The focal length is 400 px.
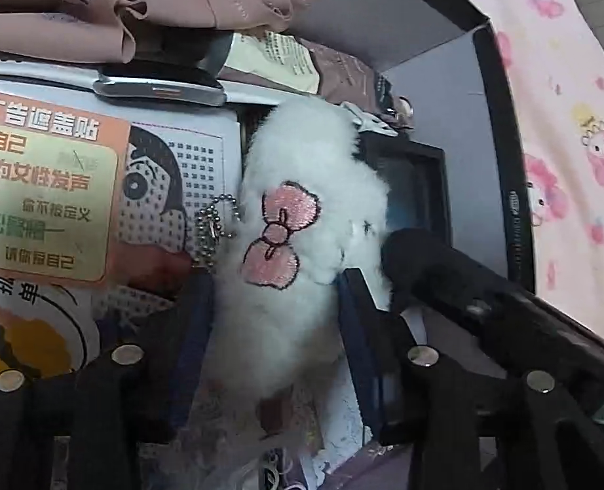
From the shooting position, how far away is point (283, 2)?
0.130 metres

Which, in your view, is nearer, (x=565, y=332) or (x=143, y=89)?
(x=565, y=332)

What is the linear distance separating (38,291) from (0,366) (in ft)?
0.087

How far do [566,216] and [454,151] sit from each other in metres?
0.270

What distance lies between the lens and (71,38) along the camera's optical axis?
0.305 feet

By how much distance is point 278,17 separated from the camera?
13.4 centimetres

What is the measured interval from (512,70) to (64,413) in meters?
0.477

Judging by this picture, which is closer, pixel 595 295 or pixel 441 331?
pixel 441 331

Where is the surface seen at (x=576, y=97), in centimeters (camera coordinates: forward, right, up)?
(38.3, 34.0, 16.1)

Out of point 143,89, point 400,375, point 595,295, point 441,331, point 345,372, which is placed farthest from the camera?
point 595,295

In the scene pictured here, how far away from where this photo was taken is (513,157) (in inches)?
6.89

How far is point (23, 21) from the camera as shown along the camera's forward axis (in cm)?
8.3

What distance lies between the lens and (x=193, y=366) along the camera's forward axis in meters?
0.088

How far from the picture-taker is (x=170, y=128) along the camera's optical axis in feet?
0.404

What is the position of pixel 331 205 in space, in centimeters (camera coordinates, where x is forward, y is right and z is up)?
(12.0, 0.9, 1.2)

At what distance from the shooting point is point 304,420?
14.4 centimetres

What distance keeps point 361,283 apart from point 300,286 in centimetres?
1.7

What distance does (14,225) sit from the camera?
92 millimetres

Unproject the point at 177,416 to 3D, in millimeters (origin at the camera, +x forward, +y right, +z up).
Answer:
(73, -24, -35)

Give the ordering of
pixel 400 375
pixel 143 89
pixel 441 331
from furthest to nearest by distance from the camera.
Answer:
pixel 441 331 → pixel 143 89 → pixel 400 375

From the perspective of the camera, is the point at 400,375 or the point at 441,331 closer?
the point at 400,375

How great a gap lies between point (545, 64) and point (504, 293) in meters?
0.414

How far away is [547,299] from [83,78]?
429mm
